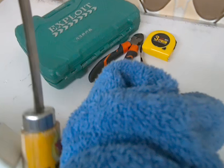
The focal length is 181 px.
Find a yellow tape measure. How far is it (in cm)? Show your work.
Location: (158, 44)
Edge pixels: (154, 57), (164, 31)
Apparent size = √((164 - 154)² + (57 - 31)²) = 28 px
Physical size ≈ 5.8 cm
Depth = focal length · physical size / apparent size = 181 · 5.8 / 28 = 37.5 cm
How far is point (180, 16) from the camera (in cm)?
44.6
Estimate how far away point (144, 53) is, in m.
0.38
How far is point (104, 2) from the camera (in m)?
0.42
